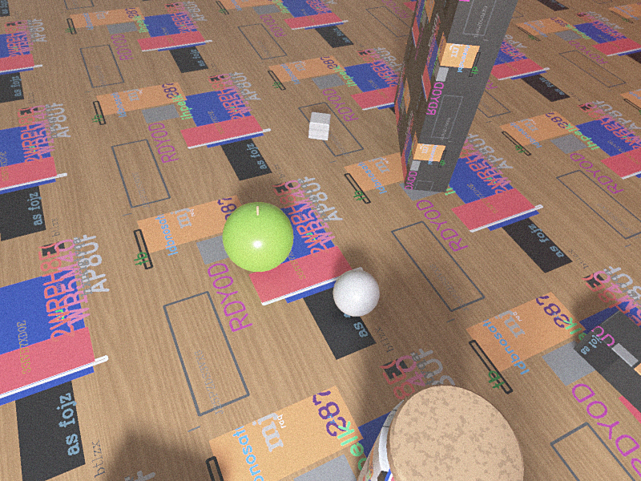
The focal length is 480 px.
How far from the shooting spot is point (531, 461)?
41.3cm

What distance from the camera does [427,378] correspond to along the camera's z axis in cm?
45.6

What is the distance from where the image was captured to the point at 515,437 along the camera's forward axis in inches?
11.30

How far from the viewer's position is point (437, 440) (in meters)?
0.282

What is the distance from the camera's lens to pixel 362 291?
463 millimetres

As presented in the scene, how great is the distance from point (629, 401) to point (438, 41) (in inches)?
15.83

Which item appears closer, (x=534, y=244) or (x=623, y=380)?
(x=623, y=380)

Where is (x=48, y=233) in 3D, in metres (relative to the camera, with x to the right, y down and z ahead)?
(-0.300, -0.008, 0.533)

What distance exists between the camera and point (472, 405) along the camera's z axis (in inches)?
11.73

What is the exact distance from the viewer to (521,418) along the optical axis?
1.435 ft

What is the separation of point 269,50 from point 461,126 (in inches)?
16.78

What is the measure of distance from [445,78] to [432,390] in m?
0.340

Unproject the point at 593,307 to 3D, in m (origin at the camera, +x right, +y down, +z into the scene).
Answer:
(0.298, 0.073, 0.527)

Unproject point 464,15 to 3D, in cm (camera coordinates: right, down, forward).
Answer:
(13.6, -21.3, 45.8)

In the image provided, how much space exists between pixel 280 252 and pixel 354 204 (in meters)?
0.153

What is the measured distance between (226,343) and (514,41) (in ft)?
2.684

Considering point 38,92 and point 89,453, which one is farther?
point 38,92

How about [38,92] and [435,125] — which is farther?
[38,92]

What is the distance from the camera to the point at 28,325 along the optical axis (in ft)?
1.504

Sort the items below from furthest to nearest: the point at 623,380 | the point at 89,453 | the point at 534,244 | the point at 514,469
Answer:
the point at 534,244 → the point at 623,380 → the point at 89,453 → the point at 514,469

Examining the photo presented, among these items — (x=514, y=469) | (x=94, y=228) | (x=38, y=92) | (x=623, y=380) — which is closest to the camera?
(x=514, y=469)

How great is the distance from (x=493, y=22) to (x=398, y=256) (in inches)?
10.09

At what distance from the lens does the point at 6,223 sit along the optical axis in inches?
21.18
